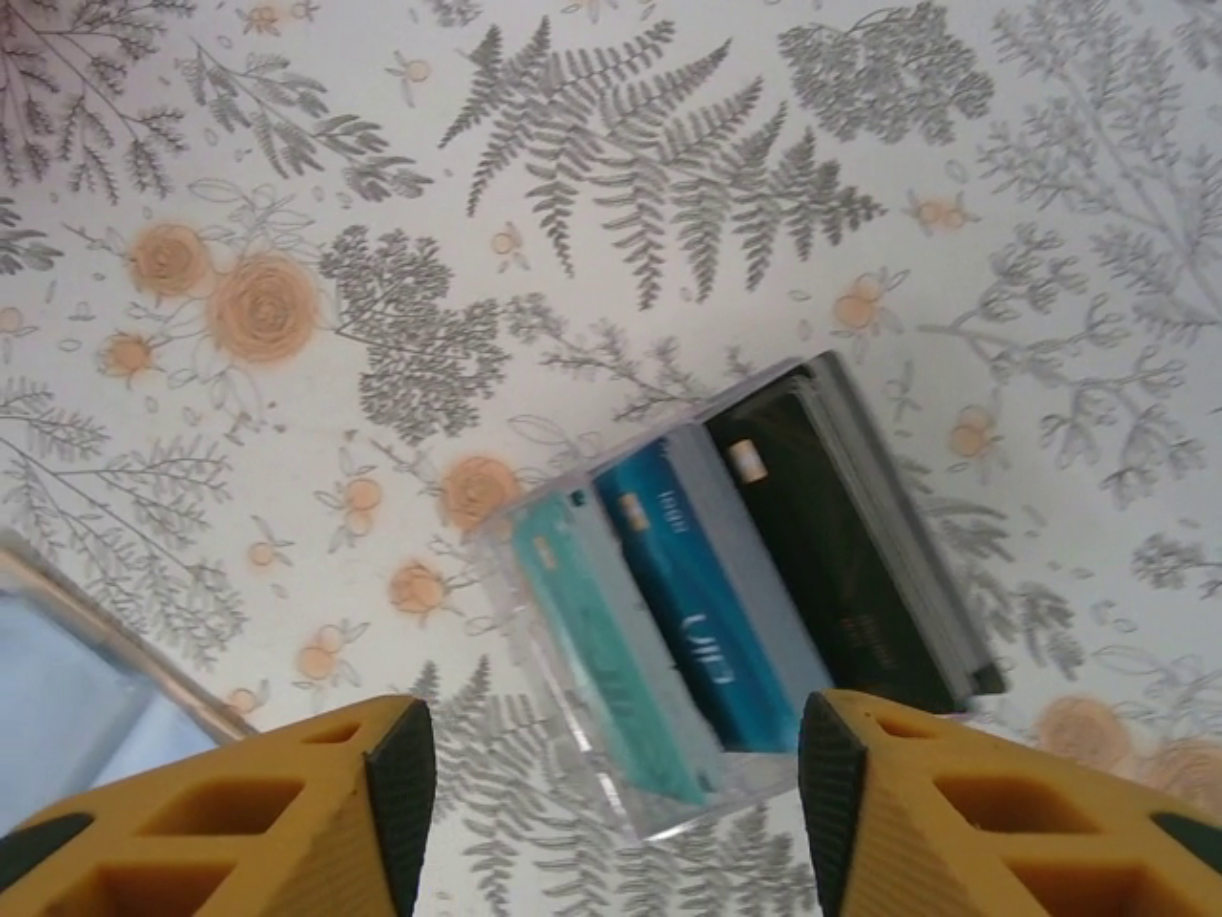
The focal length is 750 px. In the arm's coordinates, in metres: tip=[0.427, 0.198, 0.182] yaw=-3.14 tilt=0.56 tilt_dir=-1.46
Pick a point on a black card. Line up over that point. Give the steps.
Black card: pixel (841, 553)
Where the gripper would land: (643, 623)
Gap right in the image ≈ 0.050 m
Gap up in the image ≈ 0.019 m
Image right, in the arm's axes = (cos(yaw), sin(yaw)) = (cos(-3.14), sin(-3.14)) = (-1.000, -0.002)
Image up, in the arm's axes = (-sin(yaw), cos(yaw)) = (0.002, -1.000)
Move = gap right * image right + gap up * image up = 0.050 * (-1.000, -0.002) + 0.019 * (0.002, -1.000) = (-0.050, -0.019) m
Goal = tip + move = (0.427, 0.198) + (-0.050, -0.019) = (0.377, 0.179) m
Length of the move = sqrt((-0.050)^2 + (-0.019)^2) = 0.053 m
Lined up before moving (within 0.02 m)? 0.053 >= 0.02, so no
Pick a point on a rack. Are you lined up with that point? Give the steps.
Rack: pixel (575, 746)
Where the gripper would land: (643, 623)
Gap right in the image ≈ -0.025 m
Gap up in the image ≈ -0.048 m
Image right, in the arm's axes = (cos(yaw), sin(yaw)) = (cos(-3.14), sin(-3.14)) = (-1.000, -0.002)
Image up, in the arm's axes = (-sin(yaw), cos(yaw)) = (0.002, -1.000)
Move = gap right * image right + gap up * image up = -0.025 * (-1.000, -0.002) + (-0.048) * (0.002, -1.000) = (0.025, 0.048) m
Goal = tip + move = (0.427, 0.198) + (0.025, 0.048) = (0.452, 0.246) m
Length of the move = sqrt(0.025^2 + 0.048^2) = 0.054 m
Lined up (within 0.02 m)? 0.054 >= 0.02, so no
